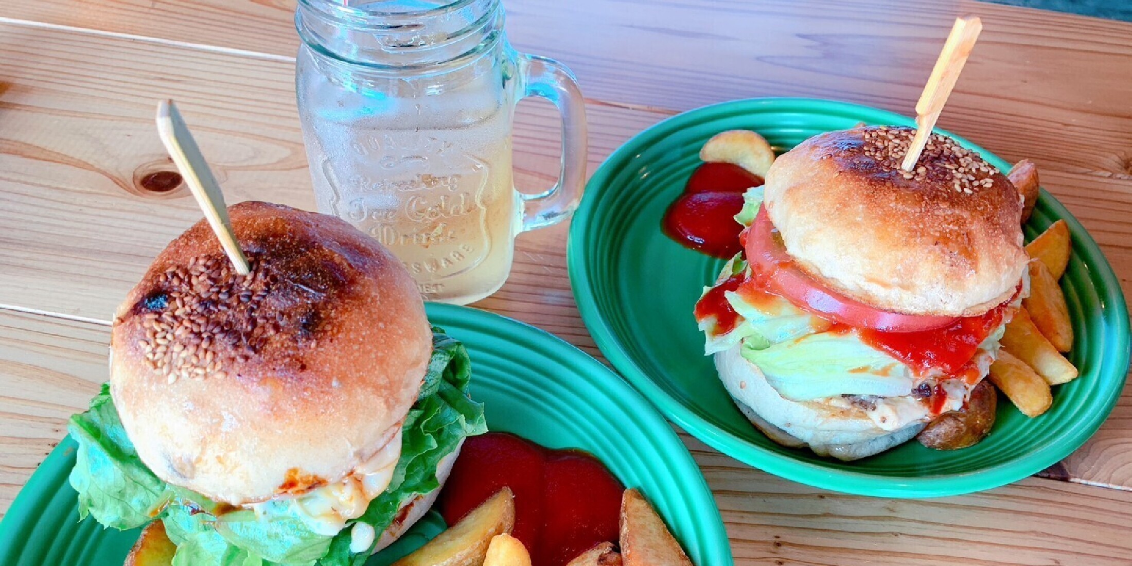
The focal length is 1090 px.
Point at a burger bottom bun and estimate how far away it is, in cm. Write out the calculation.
Pixel: (810, 416)
Edges: (719, 375), (902, 443)
Span in the image = √((902 − 719)² + (443 − 375)²) = 195 px
Physical span ≈ 7.4 cm
Distance from the camera = focal length × physical span / span in the image = 1090 × 7.4 / 195 = 41.4 cm
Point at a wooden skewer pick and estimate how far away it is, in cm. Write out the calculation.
Pixel: (198, 179)
Edges: (162, 102), (246, 274)
Span in the image = √((246 − 162)² + (274 − 102)²) = 191 px
Physical span ≈ 5.3 cm
Distance from the camera = focal length × physical span / span in the image = 1090 × 5.3 / 191 = 30.2 cm
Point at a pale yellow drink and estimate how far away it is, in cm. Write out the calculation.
Pixel: (432, 201)
Edges: (324, 131), (512, 245)
Span in the image = √((512 − 324)² + (245 − 131)²) = 220 px
Physical span ≈ 8.4 cm
Distance from the camera = focal length × physical span / span in the image = 1090 × 8.4 / 220 = 41.6 cm
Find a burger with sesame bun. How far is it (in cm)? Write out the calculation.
Pixel: (867, 295)
Edges: (774, 439), (962, 147)
Span in the image = √((962 − 774)² + (439 − 147)²) = 347 px
Physical span ≈ 12.8 cm
Distance from the camera = focal length × physical span / span in the image = 1090 × 12.8 / 347 = 40.2 cm
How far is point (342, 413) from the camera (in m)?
0.326
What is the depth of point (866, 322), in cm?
39.3
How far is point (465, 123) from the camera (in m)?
0.400
